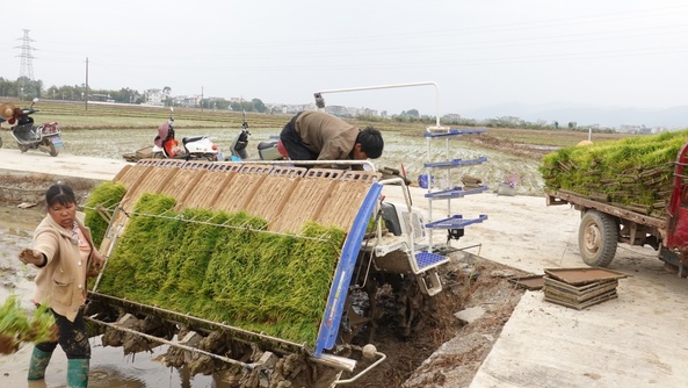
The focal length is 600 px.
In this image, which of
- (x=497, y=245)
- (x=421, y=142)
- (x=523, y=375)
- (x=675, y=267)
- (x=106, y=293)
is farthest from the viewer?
(x=421, y=142)

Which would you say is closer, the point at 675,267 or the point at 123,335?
the point at 123,335

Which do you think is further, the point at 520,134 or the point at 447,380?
the point at 520,134

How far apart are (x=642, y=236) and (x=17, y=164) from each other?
1392 cm

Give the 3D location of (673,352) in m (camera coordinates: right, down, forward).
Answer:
(2.60, 1.25, 4.74)

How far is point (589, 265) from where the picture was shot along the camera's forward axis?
7341 millimetres

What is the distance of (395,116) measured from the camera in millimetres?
71215

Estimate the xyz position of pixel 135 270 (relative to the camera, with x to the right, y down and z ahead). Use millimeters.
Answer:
(-1805, 657, 5194)

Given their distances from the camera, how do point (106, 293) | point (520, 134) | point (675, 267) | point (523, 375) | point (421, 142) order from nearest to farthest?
point (523, 375) → point (106, 293) → point (675, 267) → point (421, 142) → point (520, 134)

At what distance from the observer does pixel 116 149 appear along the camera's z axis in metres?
22.4

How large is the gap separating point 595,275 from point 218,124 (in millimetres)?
40132

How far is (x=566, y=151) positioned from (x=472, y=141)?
29999 millimetres

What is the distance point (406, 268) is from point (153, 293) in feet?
7.39

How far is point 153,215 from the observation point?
5290 millimetres

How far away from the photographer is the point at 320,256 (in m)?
4.29

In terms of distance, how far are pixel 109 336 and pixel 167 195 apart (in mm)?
1351

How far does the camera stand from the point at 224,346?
15.3ft

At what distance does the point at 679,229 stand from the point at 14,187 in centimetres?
1240

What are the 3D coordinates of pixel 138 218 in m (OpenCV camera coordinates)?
(-1.83, 0.22, 5.34)

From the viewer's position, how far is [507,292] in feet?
21.5

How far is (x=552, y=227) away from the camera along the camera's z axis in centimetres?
1007

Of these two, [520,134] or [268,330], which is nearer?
[268,330]

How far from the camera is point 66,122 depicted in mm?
35634
